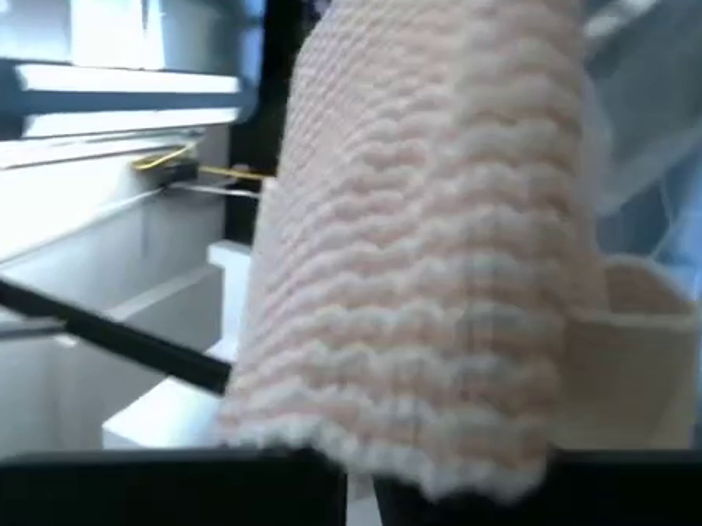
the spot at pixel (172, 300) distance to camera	308 centimeters
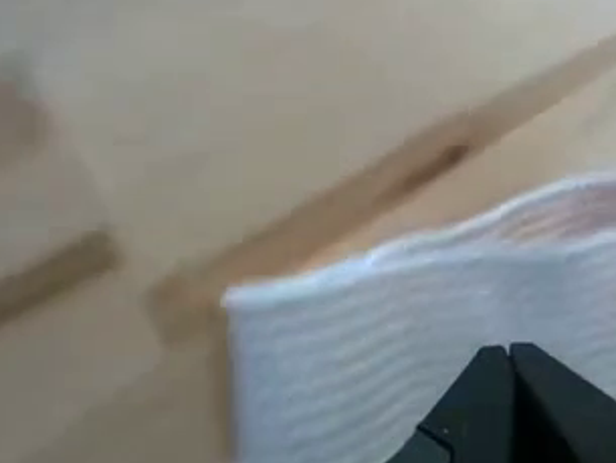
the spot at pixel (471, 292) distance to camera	11 centimeters
